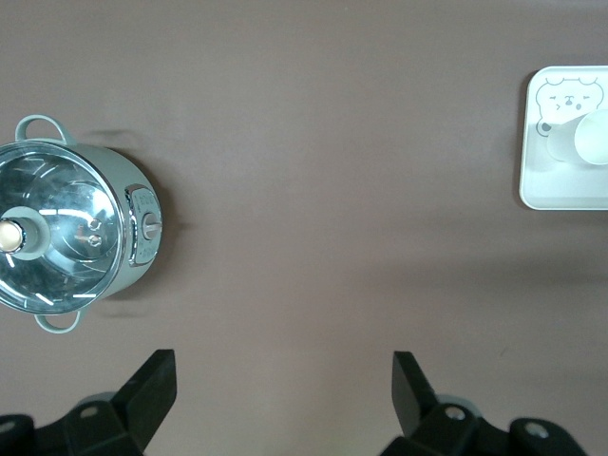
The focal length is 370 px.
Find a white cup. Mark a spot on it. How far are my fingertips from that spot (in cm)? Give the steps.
Where the fingertips would meet: pixel (283, 371), depth ≈ 16.4 cm
White cup: pixel (577, 142), depth ≈ 50.2 cm
Forward = object depth − fingertip depth = 50.2 − 16.4 = 33.8 cm
Right of the fingertips ≈ 38.2 cm
Down from the fingertips ≈ -18.6 cm
Total distance = √(forward² + right² + down²) = √(33.8² + 38.2² + (-18.6)²) = 54.3 cm
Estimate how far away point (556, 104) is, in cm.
57.6
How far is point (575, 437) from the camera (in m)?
0.651
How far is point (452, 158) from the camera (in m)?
0.597
